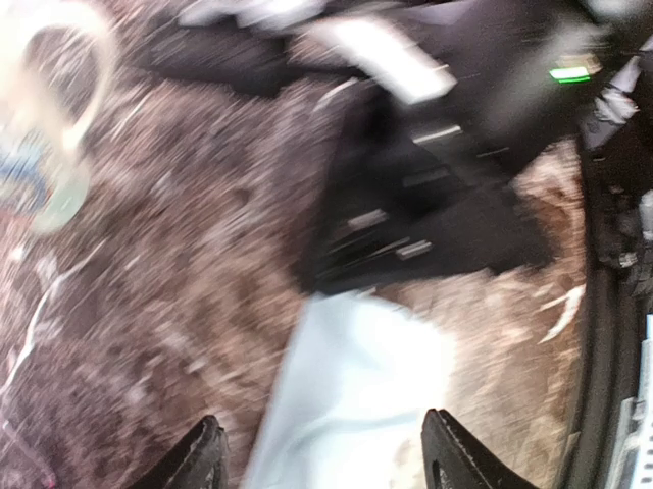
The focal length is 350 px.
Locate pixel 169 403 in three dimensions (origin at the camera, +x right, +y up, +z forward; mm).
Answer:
(-77, -83, 159)

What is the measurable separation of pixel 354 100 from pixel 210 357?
141 mm

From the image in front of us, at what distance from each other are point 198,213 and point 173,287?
1.91 inches

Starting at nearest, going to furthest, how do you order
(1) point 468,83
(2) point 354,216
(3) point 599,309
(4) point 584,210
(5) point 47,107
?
(1) point 468,83 < (2) point 354,216 < (5) point 47,107 < (3) point 599,309 < (4) point 584,210

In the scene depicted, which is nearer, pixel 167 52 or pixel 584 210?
pixel 167 52

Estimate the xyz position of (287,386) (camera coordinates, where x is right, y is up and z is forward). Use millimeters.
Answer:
(-15, -71, 168)

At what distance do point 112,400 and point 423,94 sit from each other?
0.201 meters

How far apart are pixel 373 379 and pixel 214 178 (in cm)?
15.4

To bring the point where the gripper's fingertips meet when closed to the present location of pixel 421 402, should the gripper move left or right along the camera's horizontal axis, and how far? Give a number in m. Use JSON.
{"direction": "right", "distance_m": 0.053}

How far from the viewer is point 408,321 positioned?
0.186 meters

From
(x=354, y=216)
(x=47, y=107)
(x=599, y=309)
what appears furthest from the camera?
(x=599, y=309)

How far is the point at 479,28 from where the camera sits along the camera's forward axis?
0.079 metres

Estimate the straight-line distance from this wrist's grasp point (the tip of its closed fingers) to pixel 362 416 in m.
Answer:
0.081

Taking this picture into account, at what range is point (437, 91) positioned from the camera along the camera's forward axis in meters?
0.087

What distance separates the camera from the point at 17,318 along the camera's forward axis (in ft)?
0.546

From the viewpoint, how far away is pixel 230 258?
7.67 inches

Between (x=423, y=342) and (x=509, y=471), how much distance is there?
128 millimetres

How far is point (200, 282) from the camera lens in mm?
188

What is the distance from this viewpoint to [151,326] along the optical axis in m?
0.175

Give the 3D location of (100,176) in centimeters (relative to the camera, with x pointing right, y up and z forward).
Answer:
(-15.4, 4.9, 21.3)

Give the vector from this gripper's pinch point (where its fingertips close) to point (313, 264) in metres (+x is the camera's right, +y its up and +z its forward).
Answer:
(-0.004, 0.046, 0.059)

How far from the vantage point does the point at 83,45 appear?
284mm

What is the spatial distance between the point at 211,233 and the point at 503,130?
0.164 meters

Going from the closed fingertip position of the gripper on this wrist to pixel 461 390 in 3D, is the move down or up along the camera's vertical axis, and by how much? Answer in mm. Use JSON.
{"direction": "down", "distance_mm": 26}

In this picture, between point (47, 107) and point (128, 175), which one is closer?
point (47, 107)

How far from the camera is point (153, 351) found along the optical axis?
0.169 m

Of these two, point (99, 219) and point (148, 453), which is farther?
point (99, 219)
